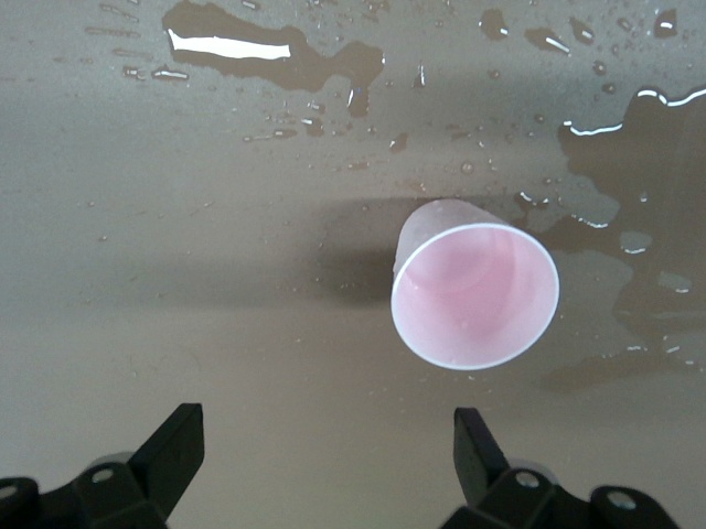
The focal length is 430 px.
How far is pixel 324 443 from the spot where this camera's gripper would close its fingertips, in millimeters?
202

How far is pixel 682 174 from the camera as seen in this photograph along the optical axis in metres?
0.255

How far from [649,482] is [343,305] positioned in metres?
0.309

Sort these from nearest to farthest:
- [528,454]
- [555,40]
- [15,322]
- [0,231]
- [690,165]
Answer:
[555,40] → [690,165] → [0,231] → [15,322] → [528,454]

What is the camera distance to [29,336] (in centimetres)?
31.0

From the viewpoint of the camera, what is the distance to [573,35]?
8.92 inches

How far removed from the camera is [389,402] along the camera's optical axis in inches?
13.03

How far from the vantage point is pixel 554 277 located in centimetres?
19.8

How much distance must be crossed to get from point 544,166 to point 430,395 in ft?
0.599

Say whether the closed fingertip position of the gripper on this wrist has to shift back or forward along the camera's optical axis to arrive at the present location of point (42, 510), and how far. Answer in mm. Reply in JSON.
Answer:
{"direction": "back", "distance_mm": 63}

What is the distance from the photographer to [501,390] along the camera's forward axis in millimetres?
325

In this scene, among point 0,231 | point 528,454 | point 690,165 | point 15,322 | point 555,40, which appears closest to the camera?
point 555,40

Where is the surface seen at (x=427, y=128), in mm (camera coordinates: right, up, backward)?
(41, 82, -247)

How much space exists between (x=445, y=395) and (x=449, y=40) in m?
0.242

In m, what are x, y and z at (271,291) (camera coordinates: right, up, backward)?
(-0.058, -0.015, -0.292)

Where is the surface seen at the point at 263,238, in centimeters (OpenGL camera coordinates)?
(-6.0, 2.0, -27.7)

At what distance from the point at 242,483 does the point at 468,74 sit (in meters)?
0.361

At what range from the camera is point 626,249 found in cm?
27.6

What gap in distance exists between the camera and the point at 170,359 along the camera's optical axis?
1.041ft

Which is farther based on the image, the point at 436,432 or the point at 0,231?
the point at 436,432

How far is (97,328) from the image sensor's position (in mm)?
307

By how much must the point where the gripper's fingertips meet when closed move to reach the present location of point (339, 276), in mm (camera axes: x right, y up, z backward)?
(-1, 58, -123)

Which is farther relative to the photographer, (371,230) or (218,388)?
(218,388)

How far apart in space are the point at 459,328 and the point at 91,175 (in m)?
0.241

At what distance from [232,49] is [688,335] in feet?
1.165

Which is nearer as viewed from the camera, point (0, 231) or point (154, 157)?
point (154, 157)

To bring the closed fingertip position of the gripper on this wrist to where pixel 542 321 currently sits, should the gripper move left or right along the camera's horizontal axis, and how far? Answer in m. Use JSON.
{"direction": "right", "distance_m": 0.102}
